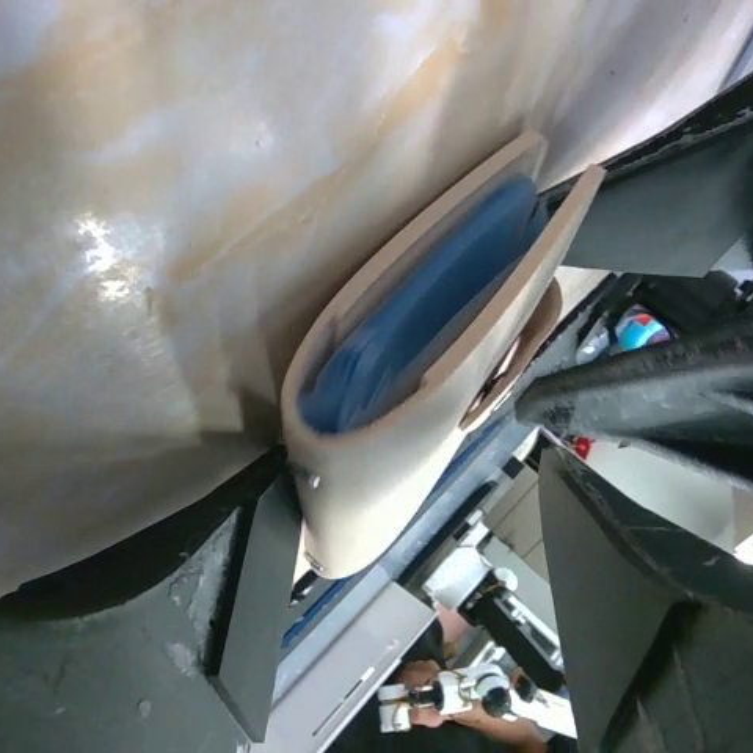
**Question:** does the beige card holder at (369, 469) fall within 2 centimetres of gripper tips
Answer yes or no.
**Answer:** No

